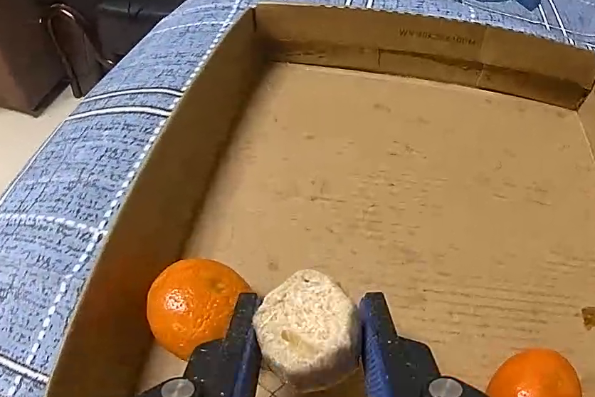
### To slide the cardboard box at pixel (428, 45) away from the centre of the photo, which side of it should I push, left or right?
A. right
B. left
B.

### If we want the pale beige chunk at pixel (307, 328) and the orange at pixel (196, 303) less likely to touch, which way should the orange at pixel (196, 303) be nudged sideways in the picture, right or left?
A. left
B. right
A.

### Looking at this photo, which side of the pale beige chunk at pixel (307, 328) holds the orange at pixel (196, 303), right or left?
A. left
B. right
A.

